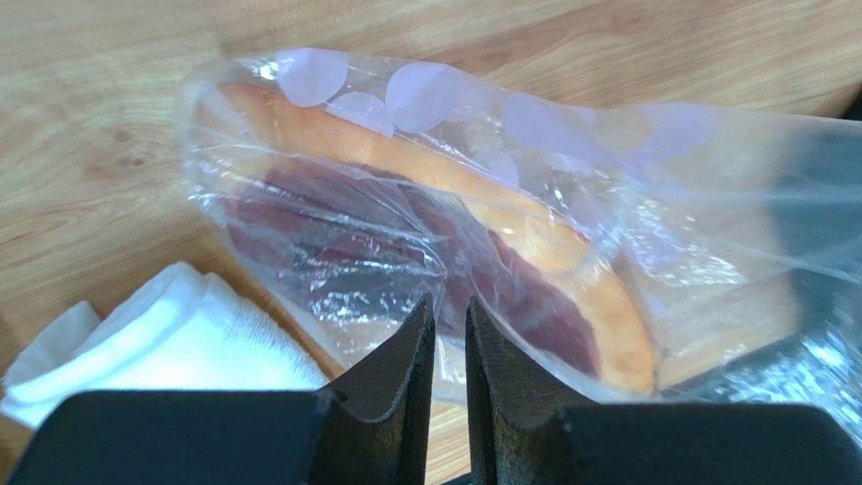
Operator: Left or right: where is the white towel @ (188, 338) relative to the jaws?
Robot: left
